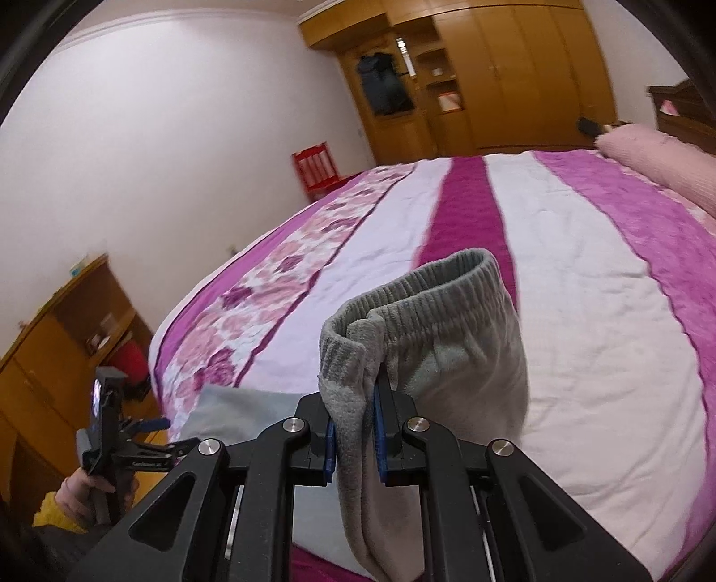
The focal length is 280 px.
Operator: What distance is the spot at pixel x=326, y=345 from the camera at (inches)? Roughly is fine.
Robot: The spot at pixel x=326, y=345 sits about 4 inches away.
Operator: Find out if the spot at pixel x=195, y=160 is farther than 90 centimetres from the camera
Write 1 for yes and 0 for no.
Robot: 1
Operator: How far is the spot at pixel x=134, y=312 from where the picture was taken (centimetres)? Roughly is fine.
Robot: The depth is 114 centimetres.
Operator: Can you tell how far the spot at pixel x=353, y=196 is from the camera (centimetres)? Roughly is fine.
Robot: I'd estimate 109 centimetres.
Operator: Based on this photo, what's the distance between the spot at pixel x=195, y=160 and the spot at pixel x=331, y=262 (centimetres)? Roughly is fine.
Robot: approx 165 centimetres
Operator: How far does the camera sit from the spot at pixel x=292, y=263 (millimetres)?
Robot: 674 millimetres from the camera.
